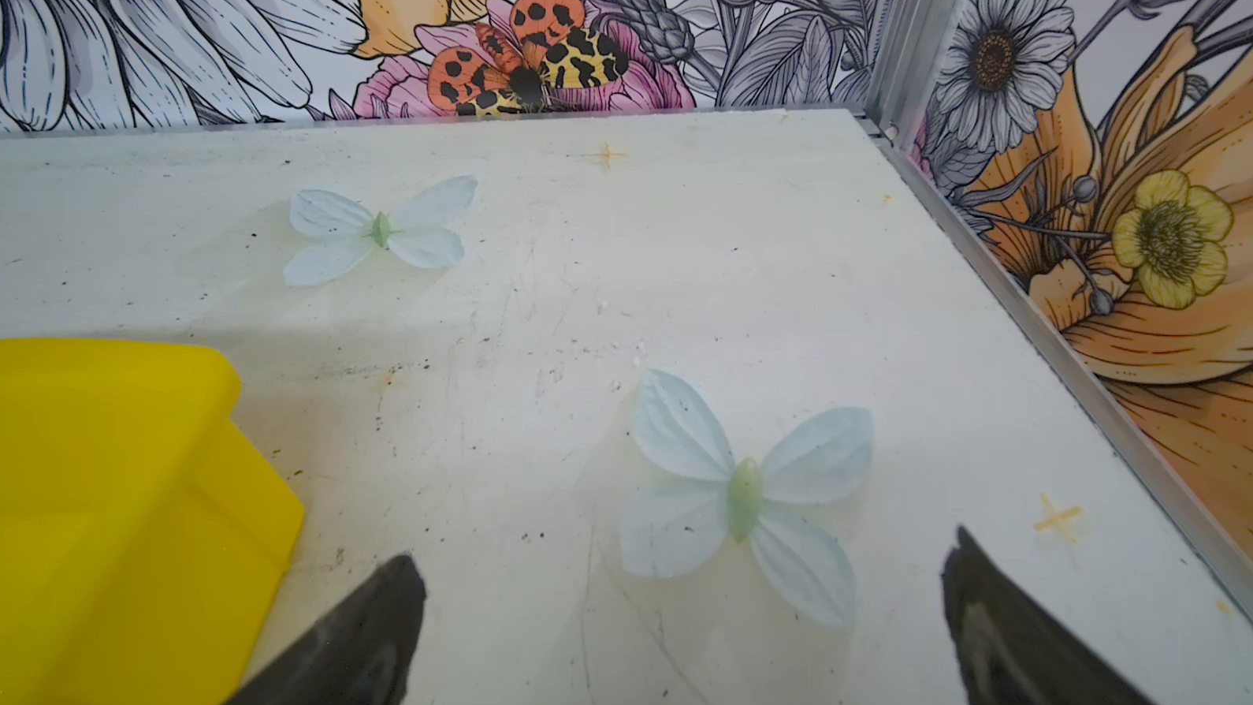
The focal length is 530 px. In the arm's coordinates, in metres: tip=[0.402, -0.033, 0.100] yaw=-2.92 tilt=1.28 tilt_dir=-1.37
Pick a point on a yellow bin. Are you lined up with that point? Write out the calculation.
Yellow bin: at (118, 515)
Going straight down, the gripper lands at: (665, 701)
Gap right in the image ≈ -0.125 m
Gap up in the image ≈ 0.019 m
Image right, in the arm's axes = (cos(yaw), sin(yaw)) = (cos(-2.92), sin(-2.92)) = (-0.976, -0.220)
Image up, in the arm's axes = (-sin(yaw), cos(yaw)) = (0.220, -0.976)
Move = gap right · image right + gap up · image up = -0.125 · (-0.976, -0.220) + 0.019 · (0.220, -0.976) = (0.126, 0.009) m
New position = tip + move = (0.402, -0.033) + (0.126, 0.009) = (0.528, -0.024) m
Length of the move = √(0.126² + 0.009²) = 0.126 m
Lined up (within 0.02 m)? 0.126 ≥ 0.02, so no
